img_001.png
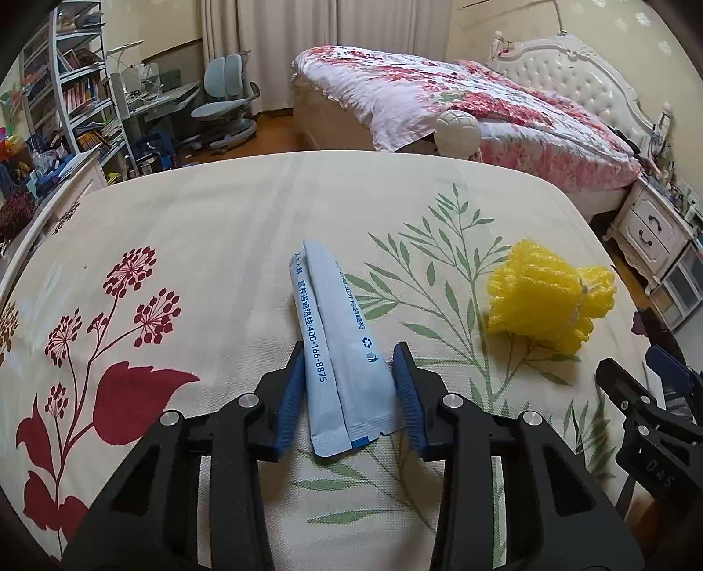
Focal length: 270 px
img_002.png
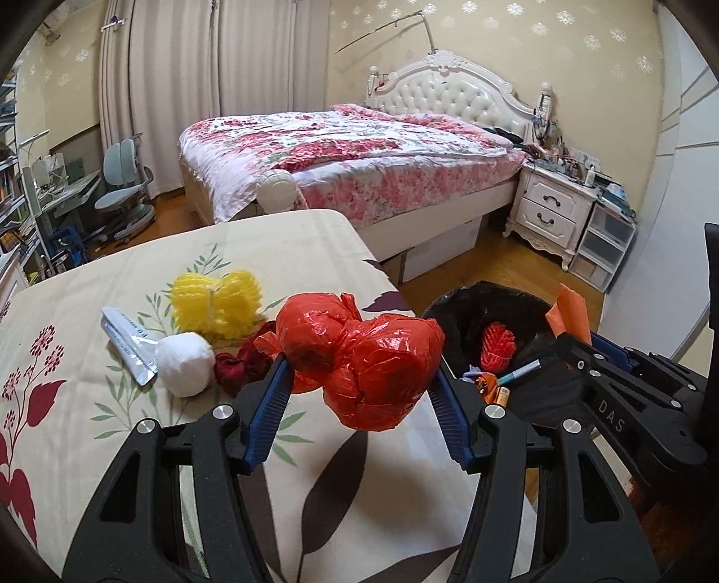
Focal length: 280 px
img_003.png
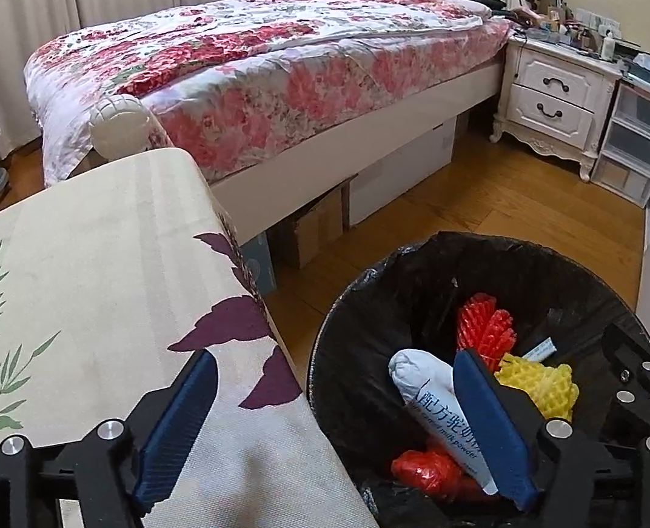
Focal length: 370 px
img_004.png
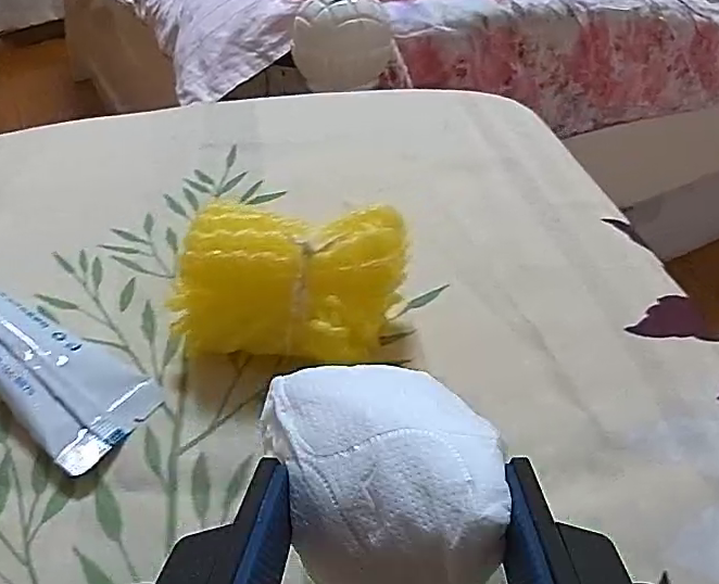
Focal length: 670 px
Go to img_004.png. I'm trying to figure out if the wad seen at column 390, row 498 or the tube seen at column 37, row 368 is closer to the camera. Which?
The wad.
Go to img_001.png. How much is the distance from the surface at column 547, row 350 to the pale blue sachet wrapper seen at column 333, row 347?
About 0.12 m.
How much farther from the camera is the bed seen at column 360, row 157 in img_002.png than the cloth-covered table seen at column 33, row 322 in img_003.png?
0.58 m.
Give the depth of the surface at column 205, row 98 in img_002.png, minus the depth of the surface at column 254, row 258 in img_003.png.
0.97 m.
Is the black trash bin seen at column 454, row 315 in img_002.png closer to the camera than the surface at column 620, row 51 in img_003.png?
Yes.
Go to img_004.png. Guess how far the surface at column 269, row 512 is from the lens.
About 0.10 m.
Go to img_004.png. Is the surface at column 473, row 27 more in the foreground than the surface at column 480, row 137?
No.
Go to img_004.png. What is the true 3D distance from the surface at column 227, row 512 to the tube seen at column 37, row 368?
About 0.08 m.
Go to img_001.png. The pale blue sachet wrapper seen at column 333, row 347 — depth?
About 0.11 m.
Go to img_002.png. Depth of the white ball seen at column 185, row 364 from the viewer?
About 0.14 m.
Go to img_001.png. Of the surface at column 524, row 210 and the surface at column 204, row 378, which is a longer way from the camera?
The surface at column 524, row 210.
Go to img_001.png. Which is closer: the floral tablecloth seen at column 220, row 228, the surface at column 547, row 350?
The surface at column 547, row 350.
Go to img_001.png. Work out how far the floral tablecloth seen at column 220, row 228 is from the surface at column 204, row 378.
About 0.12 m.
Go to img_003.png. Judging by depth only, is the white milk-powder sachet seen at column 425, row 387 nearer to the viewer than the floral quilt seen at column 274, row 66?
Yes.
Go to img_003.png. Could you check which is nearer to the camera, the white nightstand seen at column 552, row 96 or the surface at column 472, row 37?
The surface at column 472, row 37.
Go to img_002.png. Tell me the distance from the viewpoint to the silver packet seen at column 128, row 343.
About 0.16 m.
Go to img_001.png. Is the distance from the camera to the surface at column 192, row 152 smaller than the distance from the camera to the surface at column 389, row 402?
No.
